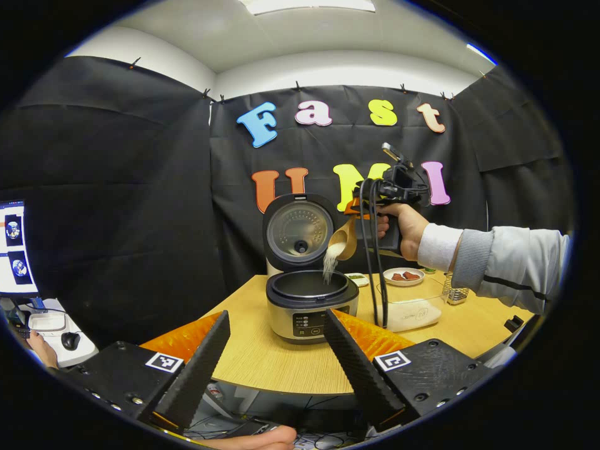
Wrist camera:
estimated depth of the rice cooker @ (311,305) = 37.9 cm
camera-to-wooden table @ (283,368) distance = 30.5 cm
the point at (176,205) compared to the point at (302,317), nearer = The point at (302,317)
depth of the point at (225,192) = 105.4 cm
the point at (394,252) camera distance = 29.2 cm
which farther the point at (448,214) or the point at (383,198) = The point at (448,214)
